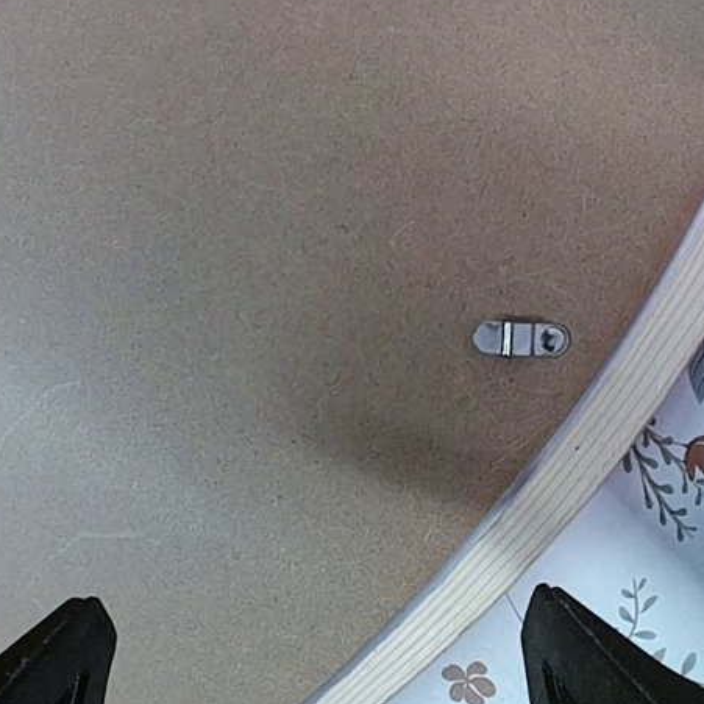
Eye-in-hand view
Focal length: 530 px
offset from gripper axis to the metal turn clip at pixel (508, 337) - right: 4.7 cm / up: 4.0 cm
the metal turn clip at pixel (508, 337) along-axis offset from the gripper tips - 4.9 cm
